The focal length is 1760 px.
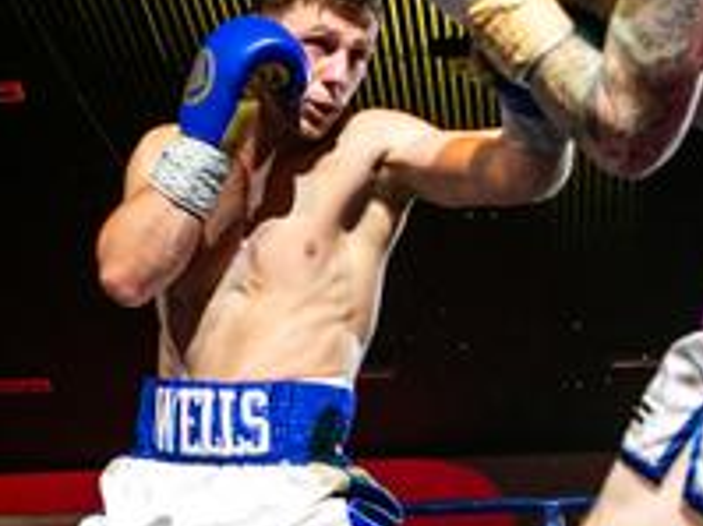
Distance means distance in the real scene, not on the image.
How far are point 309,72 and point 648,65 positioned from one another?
1031mm

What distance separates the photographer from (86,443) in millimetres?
9927

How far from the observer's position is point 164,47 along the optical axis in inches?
246

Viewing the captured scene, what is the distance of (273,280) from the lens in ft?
7.66

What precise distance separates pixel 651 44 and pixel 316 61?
3.50 feet

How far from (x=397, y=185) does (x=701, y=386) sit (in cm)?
114

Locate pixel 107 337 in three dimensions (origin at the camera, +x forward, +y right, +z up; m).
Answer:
(8.70, -1.17, -0.36)

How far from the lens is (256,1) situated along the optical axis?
2424 millimetres

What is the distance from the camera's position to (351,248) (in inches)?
92.5

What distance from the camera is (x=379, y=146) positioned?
2383mm

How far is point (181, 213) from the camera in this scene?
2.16m

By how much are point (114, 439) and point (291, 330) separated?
25.0 ft

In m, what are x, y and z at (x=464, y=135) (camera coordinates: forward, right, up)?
(2.26, 0.15, 0.16)

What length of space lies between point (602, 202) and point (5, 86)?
8.07 ft

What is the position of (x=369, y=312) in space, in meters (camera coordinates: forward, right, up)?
(2.39, 0.02, -0.07)

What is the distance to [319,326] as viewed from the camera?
7.58 ft

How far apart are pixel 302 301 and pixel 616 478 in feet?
3.42

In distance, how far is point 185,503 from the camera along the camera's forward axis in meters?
2.17
